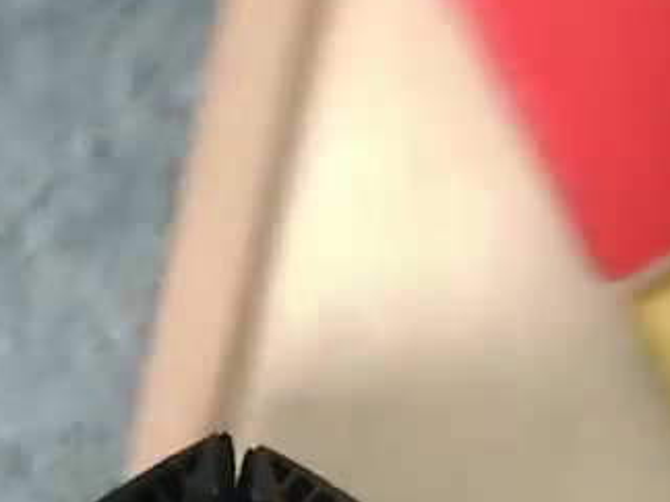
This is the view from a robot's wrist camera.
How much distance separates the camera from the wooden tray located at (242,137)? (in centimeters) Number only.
12.0

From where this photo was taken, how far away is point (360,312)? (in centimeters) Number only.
12.8

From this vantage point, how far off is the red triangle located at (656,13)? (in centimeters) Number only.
11.8

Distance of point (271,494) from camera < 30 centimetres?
yep

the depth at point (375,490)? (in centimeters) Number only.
13.1

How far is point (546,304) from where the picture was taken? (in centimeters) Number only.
12.9

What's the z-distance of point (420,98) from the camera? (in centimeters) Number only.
12.5

